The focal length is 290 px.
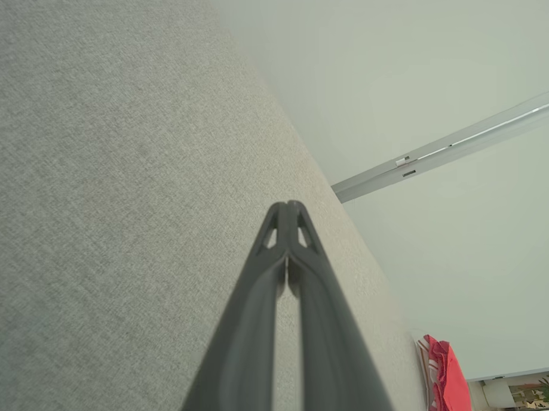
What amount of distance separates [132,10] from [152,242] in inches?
8.25

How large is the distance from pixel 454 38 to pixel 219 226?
687 mm

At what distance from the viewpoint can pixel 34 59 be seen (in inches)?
6.26

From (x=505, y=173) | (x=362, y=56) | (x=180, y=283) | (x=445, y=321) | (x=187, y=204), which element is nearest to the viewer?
(x=180, y=283)

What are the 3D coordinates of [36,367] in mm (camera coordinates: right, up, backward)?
(-106, -73, -127)

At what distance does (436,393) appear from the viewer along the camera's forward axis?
0.50 meters

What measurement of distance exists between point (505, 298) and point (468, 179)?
0.50 meters

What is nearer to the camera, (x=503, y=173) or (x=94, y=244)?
(x=94, y=244)

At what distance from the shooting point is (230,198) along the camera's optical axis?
254 millimetres

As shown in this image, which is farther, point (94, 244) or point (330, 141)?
point (330, 141)

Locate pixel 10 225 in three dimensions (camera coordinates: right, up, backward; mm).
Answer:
(-121, -9, -130)

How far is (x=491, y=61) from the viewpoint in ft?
2.00

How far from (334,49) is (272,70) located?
0.16m

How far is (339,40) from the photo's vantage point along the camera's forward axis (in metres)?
0.65

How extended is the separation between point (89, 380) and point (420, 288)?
42.92 inches

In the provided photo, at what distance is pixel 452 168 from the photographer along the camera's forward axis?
0.77 metres

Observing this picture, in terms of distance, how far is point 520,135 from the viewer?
68.6 centimetres

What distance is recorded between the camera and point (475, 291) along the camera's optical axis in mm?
979

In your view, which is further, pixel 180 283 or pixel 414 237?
pixel 414 237

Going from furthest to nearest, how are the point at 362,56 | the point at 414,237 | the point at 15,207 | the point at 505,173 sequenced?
the point at 414,237, the point at 505,173, the point at 362,56, the point at 15,207

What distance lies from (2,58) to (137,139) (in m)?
0.08

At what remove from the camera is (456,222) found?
856 mm

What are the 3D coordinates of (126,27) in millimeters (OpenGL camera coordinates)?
(-121, 145, -228)
